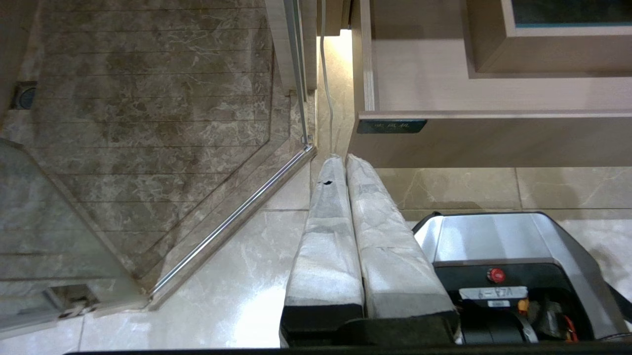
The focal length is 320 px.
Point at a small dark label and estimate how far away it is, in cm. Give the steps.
Position in the image: (391, 126)
Edge pixels: (357, 126), (424, 126)
Size in the image = 424 - 357 = 67 px
Actual size ≈ 9.7 cm
Depth = focal length × actual size / size in the image = 320 × 9.7 / 67 = 46.3 cm
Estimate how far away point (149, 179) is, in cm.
82.4
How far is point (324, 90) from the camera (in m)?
0.913
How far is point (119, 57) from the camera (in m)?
0.924
